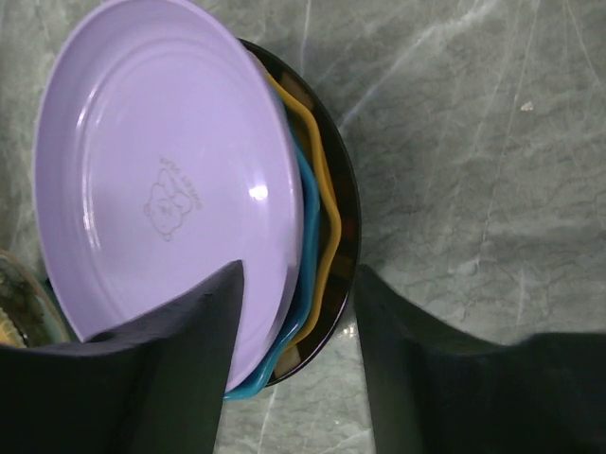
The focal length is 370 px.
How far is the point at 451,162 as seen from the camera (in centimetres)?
19.8

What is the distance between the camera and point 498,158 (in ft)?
0.615

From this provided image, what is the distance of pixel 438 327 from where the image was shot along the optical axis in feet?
0.273

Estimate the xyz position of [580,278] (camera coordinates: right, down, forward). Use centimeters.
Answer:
(13.0, 2.6, 17.6)

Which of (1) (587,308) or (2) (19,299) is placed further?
(2) (19,299)

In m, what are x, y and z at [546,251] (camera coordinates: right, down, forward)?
(0.117, 0.013, 0.182)

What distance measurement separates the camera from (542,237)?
0.182 meters

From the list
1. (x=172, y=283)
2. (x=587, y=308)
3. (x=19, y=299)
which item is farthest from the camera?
(x=19, y=299)

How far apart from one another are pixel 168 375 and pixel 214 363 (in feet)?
0.112

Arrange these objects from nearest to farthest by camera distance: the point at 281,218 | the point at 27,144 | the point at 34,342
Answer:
the point at 281,218
the point at 34,342
the point at 27,144

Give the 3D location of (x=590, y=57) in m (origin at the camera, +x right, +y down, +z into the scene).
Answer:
(0.127, -0.076, 0.166)

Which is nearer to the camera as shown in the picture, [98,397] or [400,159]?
[98,397]

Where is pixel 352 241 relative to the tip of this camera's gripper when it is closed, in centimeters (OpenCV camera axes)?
(2.7, -1.0, 4.1)

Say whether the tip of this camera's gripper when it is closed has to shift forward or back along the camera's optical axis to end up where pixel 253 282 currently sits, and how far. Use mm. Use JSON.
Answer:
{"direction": "forward", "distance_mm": 19}

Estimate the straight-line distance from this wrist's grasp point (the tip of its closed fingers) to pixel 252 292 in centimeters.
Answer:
3.1

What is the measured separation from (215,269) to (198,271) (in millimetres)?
14

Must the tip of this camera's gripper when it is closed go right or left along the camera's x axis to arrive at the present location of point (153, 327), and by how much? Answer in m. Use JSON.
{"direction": "left", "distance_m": 0.029}

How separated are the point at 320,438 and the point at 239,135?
210 millimetres

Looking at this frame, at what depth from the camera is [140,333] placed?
0.257 feet

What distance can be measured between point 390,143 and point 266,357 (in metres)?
0.133

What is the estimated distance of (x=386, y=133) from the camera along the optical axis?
0.212 meters

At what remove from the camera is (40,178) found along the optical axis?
0.760 feet

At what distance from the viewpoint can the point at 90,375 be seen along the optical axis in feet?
0.159

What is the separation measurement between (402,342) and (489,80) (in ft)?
0.541

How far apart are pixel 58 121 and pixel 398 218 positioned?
8.29 inches

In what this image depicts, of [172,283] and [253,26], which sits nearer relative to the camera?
[172,283]

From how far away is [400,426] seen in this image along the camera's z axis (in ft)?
0.234
